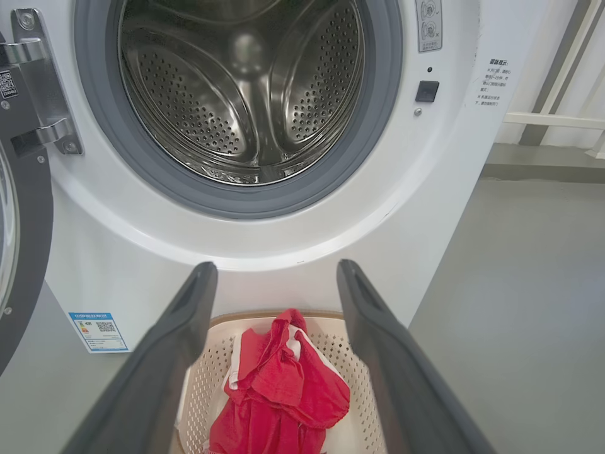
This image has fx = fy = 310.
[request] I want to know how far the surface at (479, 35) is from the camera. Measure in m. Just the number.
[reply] 0.320
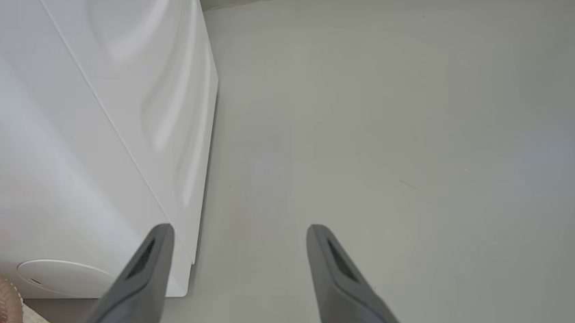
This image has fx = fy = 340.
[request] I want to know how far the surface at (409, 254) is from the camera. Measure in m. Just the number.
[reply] 0.430
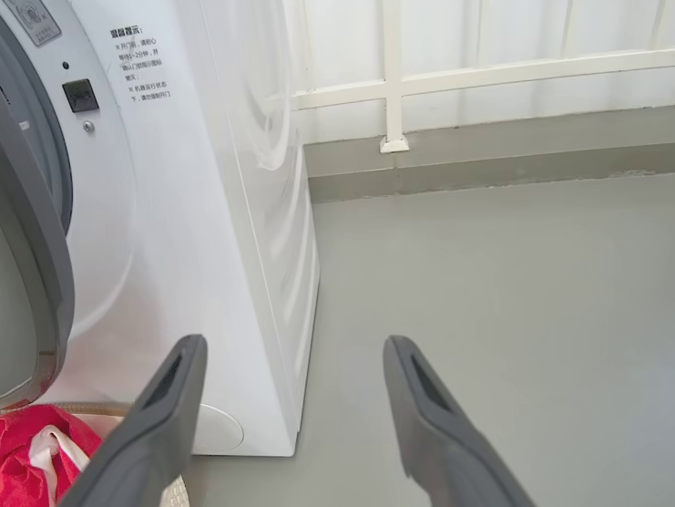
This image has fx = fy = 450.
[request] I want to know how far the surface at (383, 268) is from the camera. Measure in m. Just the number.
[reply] 0.962
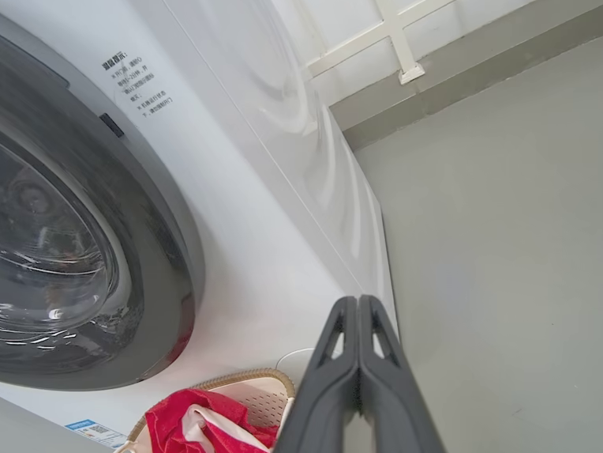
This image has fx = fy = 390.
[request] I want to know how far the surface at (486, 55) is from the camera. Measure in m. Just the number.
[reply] 1.076
